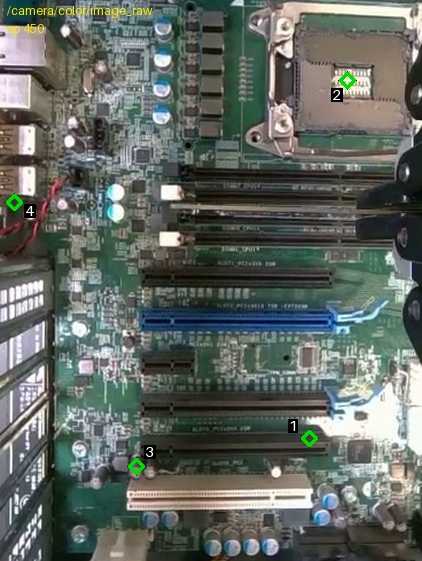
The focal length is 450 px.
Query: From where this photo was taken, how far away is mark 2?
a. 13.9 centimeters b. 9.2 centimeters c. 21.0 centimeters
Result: c
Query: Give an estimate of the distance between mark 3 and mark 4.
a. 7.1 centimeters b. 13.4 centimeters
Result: b
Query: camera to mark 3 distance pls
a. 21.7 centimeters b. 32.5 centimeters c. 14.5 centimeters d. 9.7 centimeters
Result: a
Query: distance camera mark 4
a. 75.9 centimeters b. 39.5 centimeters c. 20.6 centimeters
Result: c
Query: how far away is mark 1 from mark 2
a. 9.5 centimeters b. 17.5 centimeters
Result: b
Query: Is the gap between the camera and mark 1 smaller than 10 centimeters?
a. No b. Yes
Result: a
